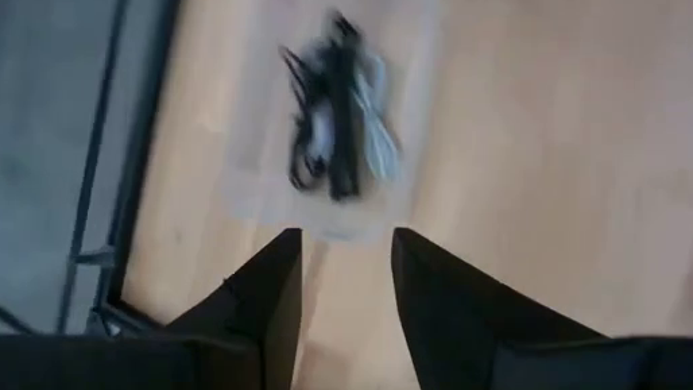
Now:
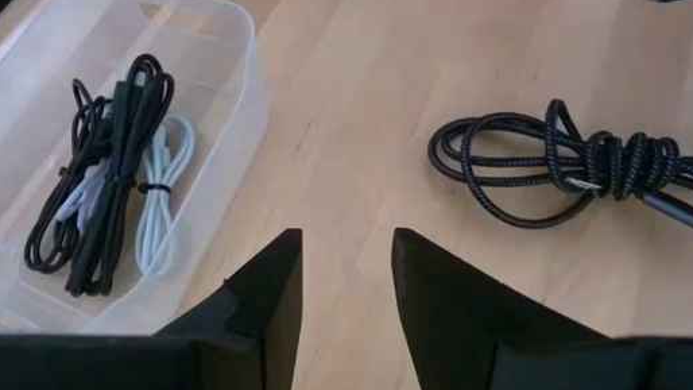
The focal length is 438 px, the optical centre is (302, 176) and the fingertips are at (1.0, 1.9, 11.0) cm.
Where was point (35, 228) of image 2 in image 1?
[290, 162]
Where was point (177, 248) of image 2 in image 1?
[399, 156]
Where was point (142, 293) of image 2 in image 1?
[383, 193]
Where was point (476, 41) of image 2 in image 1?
out of view
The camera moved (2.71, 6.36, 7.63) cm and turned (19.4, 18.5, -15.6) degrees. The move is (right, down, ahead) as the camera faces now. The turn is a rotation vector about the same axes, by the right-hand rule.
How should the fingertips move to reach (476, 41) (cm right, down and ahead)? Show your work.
Same point in image 1: out of view, so can't triangulate
Depth by eye ≈ 32.1 cm
Right of the camera = (x − centre x) × depth ÷ focal length = (476 − 302) × 32.1 ÷ 438 = 12.8 cm
Down from the camera = (y − centre y) × depth ÷ focal length = (41 − 176) × 32.1 ÷ 438 = -9.9 cm
From the fingertips = (right, down, depth) − fingertips = (12.8, -9.9, 32.1) − (1.0, 1.9, 11.0) = (11.8, -11.8, 21.1) cm
Between the fingers? no
